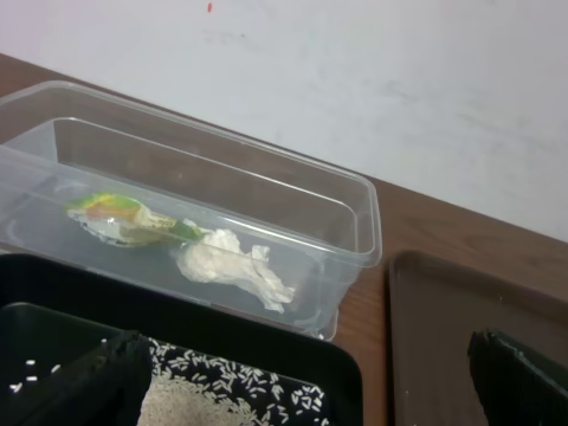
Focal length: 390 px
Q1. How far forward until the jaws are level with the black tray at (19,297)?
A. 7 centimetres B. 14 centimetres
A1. B

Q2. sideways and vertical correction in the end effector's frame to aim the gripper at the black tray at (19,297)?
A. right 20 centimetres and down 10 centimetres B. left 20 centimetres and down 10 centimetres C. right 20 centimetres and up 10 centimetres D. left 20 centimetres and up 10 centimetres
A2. B

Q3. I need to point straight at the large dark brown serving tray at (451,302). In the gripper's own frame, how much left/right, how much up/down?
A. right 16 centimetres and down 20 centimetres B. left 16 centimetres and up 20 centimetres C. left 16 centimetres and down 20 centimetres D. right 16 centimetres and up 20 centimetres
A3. A

